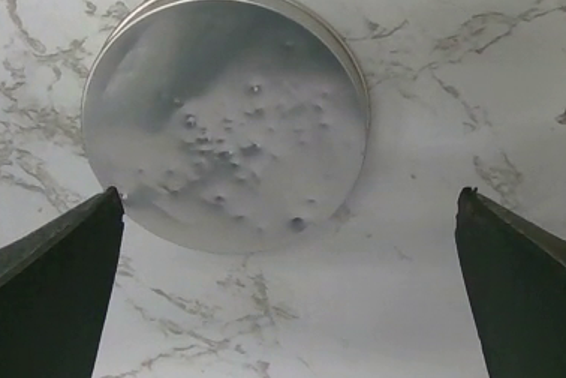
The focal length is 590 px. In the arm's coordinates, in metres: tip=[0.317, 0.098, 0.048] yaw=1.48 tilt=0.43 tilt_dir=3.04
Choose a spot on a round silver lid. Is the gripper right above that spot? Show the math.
Round silver lid: pixel (223, 117)
Spot straight below the gripper: (288, 154)
Error right in the picture: about -0.019 m
Error up in the picture: about 0.012 m
Picture right, in the arm's axes = (cos(yaw), sin(yaw)) = (cos(1.48), sin(1.48)) = (0.091, 0.996)
Picture up, in the arm's axes = (-sin(yaw), cos(yaw)) = (-0.996, 0.091)
Move = error right * picture right + error up * picture up = -0.019 * (0.091, 0.996) + 0.012 * (-0.996, 0.091) = (-0.014, -0.018) m
Goal = tip + move = (0.317, 0.098) + (-0.014, -0.018) = (0.303, 0.080) m
Length of the move = sqrt((-0.014)^2 + (-0.018)^2) = 0.023 m
Lined up (within 0.02 m)? 0.023 >= 0.02, so no
